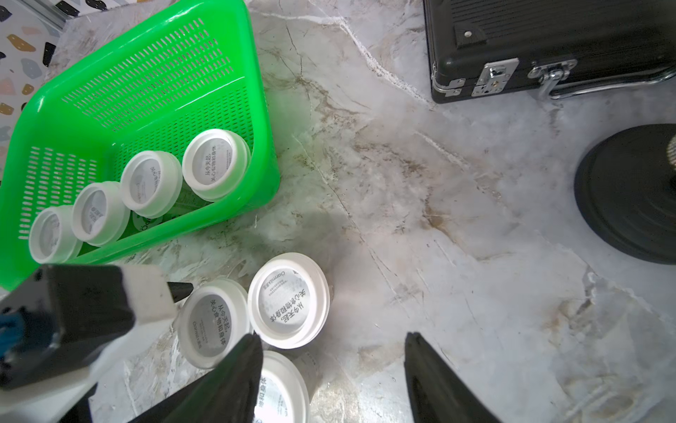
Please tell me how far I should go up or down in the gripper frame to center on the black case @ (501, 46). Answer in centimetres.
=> 11.5 up
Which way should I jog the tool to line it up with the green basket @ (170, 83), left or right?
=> left
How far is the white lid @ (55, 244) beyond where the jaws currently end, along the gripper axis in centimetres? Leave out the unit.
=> 18.0
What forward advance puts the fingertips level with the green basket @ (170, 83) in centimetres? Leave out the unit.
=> 32.5
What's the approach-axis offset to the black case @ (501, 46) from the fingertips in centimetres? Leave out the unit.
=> 18.2
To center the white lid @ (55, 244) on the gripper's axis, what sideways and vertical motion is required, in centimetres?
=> 34.8 left, 8.0 down
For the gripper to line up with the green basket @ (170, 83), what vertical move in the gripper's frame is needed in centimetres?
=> 8.8 up
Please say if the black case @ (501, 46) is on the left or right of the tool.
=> right
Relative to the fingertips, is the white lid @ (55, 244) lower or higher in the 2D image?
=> higher
